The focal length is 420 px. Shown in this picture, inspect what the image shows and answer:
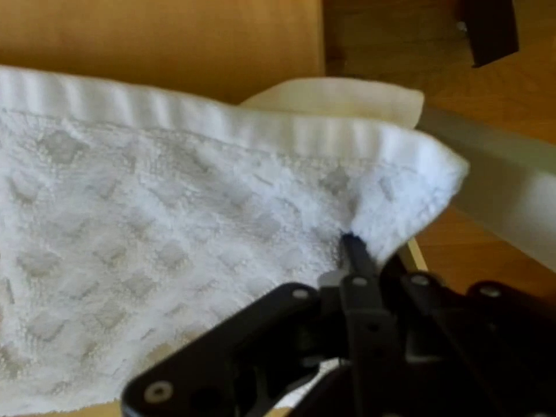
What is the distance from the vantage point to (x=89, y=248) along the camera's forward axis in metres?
0.17

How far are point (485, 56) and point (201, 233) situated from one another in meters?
0.75

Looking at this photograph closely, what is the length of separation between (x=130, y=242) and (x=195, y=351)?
85 mm

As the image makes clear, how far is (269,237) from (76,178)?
0.242ft

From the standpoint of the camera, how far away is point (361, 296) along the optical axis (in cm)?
11.7

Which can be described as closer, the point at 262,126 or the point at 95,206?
the point at 262,126

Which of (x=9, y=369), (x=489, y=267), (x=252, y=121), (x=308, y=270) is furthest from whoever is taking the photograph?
(x=489, y=267)

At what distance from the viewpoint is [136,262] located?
17.4 centimetres

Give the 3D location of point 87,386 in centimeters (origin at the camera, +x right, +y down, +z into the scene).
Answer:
(-8.3, 7.8, 18.9)

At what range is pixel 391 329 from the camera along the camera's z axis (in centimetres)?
9.6

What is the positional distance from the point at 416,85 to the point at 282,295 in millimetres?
783

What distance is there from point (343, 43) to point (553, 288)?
0.75 meters

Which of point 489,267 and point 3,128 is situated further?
point 489,267

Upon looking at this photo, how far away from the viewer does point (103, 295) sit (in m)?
0.18

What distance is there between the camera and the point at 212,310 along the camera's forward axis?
0.18 m

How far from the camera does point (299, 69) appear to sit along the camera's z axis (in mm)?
155

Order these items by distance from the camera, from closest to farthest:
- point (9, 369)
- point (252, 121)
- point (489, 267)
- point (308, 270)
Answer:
point (252, 121) → point (308, 270) → point (9, 369) → point (489, 267)

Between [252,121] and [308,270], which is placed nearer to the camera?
[252,121]

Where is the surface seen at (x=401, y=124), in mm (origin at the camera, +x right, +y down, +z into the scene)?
(43, -29, 146)

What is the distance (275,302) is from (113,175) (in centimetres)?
8.1

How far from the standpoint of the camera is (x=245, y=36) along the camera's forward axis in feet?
0.50

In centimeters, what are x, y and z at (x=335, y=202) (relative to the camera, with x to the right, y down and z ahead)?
(2.0, -0.2, 15.1)

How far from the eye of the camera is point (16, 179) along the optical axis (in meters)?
0.16
